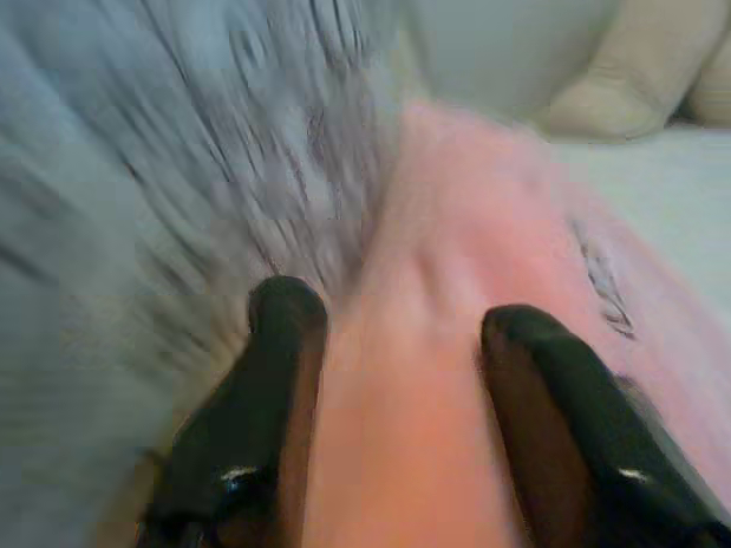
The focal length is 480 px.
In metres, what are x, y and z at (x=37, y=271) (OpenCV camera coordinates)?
(-0.046, 0.000, 0.066)

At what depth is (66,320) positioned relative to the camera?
2.75 inches

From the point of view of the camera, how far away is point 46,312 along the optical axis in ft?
0.219

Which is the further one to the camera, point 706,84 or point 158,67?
point 706,84

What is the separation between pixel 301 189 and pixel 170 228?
0.071m

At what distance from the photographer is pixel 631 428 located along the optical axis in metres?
0.062

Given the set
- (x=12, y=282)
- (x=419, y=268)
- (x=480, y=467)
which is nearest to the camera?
(x=12, y=282)

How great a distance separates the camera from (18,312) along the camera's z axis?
0.063m

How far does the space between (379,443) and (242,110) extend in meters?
0.093

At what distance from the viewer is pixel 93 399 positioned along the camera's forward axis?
7.4 centimetres

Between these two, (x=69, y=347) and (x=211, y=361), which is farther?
(x=211, y=361)

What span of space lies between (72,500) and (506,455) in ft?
0.233

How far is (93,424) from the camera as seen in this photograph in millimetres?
74

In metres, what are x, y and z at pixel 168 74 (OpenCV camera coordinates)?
(-0.042, -0.042, 0.100)

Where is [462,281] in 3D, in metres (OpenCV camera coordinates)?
(0.028, 0.002, 0.137)

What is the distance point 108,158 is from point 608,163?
93.5 cm

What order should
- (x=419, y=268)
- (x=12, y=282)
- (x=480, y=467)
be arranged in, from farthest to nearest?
(x=419, y=268)
(x=480, y=467)
(x=12, y=282)

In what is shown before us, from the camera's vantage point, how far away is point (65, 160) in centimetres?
7.3

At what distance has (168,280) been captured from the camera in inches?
3.60

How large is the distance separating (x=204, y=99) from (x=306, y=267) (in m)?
0.058

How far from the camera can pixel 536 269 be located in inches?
5.89

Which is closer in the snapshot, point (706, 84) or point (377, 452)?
point (377, 452)

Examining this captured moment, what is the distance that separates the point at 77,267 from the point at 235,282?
43 mm
